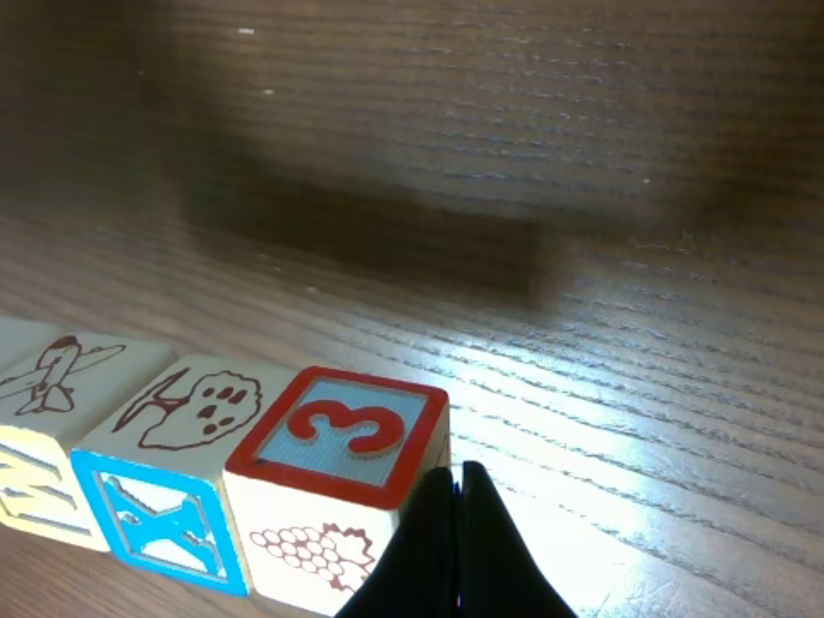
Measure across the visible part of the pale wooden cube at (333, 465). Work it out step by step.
Physical span ≈ 4.6 cm
Endpoints: (254, 584), (390, 380)
Apparent span = √((390 - 254)² + (584 - 380)²) = 245 px
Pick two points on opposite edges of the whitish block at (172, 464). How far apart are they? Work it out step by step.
Physical span ≈ 4.3 cm
Endpoints: (150, 569), (195, 357)
Apparent span = √((195 - 150)² + (569 - 357)²) = 217 px
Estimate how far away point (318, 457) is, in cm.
9.3
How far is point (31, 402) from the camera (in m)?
0.112
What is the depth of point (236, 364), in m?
0.119
